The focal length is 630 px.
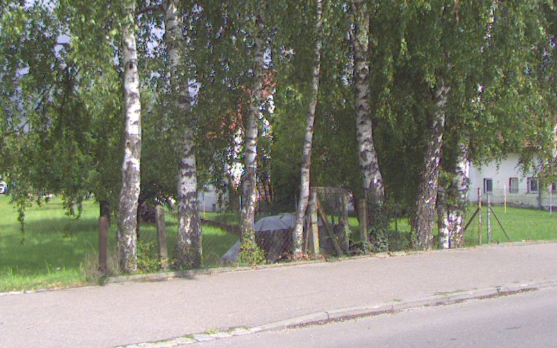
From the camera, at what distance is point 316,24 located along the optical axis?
9.45 metres

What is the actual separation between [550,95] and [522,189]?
2889cm

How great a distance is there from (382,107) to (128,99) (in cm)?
403

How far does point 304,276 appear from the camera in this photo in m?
8.76

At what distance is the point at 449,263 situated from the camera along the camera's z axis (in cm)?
1037

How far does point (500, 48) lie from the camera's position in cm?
995

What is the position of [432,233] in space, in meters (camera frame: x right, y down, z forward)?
(3.00, 1.14, 13.32)

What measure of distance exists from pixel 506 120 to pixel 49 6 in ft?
28.4

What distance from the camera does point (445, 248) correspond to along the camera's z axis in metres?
12.1

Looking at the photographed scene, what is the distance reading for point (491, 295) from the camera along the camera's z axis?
843cm

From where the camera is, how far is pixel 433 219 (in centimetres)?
1335

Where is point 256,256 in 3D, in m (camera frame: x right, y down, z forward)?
(-0.38, 1.26, 10.16)

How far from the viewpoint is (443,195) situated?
43.3ft

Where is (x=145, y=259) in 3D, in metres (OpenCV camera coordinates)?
(-1.89, 1.17, 8.76)

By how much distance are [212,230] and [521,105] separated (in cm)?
1642

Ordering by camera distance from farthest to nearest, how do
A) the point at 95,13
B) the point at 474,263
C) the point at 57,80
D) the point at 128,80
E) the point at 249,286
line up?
the point at 57,80
the point at 474,263
the point at 128,80
the point at 249,286
the point at 95,13

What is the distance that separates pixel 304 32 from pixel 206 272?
3.71 meters

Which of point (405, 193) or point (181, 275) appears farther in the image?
point (405, 193)

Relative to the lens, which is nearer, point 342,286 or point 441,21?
point 342,286

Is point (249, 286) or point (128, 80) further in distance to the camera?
point (128, 80)

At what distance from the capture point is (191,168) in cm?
988

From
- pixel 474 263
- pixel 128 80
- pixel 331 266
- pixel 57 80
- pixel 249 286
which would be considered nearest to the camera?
pixel 249 286

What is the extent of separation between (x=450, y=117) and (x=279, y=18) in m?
5.52
